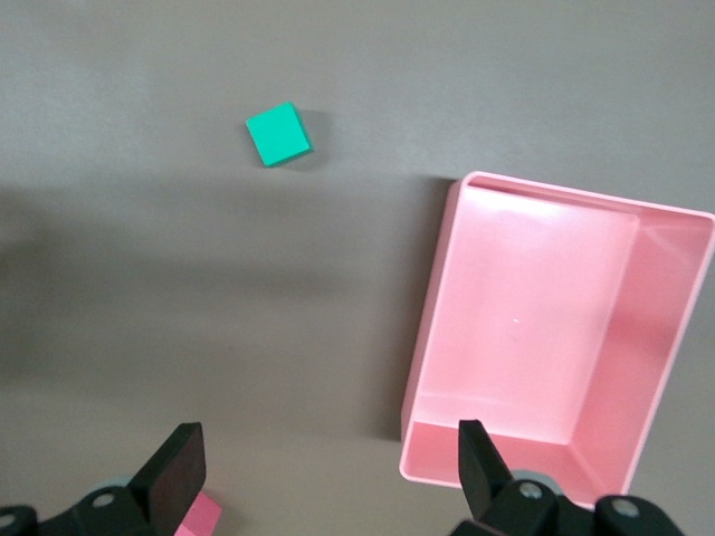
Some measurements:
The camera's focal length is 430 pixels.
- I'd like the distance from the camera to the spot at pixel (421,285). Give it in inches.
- The spot at pixel (421,285) sits about 19.9 inches away.
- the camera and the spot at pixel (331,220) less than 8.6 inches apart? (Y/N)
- N
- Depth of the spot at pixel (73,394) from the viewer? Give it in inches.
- Maybe 21.4 inches.
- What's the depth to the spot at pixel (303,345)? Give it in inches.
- Approximately 20.7 inches.
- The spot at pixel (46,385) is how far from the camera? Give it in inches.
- 21.3 inches or so.
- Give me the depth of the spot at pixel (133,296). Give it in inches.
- The spot at pixel (133,296) sits about 20.2 inches away.
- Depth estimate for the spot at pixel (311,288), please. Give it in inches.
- 20.0 inches or so.
